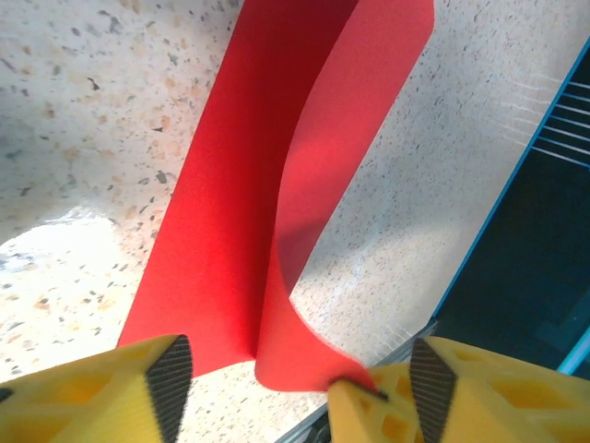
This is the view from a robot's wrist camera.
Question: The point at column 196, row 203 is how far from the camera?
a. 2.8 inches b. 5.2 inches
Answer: b

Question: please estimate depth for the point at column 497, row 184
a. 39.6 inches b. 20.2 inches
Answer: b

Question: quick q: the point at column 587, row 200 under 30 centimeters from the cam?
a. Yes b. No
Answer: b

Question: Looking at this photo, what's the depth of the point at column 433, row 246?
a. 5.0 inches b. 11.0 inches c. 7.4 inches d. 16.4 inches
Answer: d

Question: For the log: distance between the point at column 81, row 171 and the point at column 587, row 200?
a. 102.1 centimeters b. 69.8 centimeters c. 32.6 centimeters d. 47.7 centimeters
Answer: b

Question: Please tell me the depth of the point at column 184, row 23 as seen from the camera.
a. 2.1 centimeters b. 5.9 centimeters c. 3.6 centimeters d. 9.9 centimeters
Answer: d

